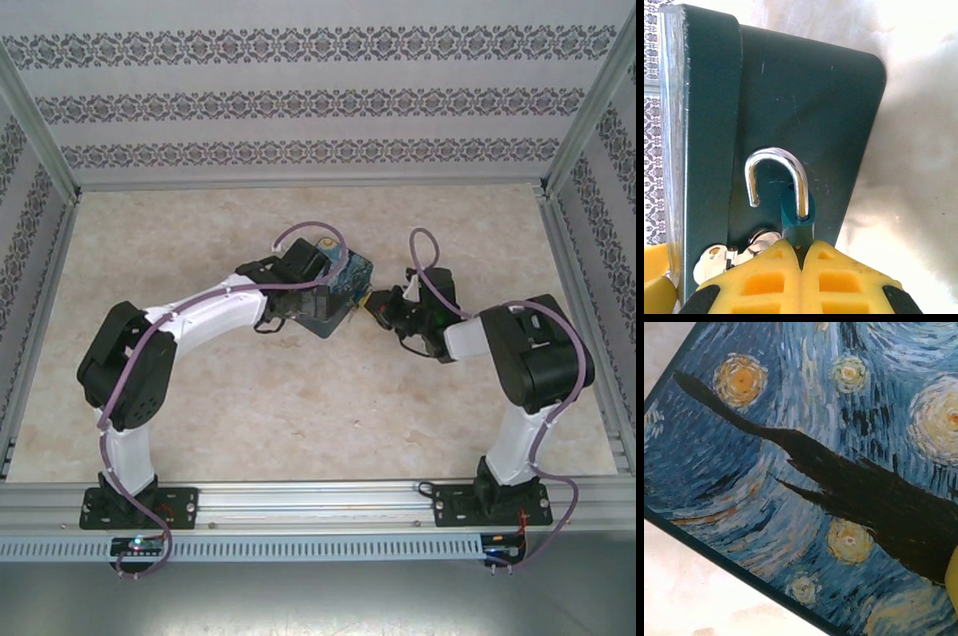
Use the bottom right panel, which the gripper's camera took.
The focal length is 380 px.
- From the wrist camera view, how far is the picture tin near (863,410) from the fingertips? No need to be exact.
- 2 inches, roughly.
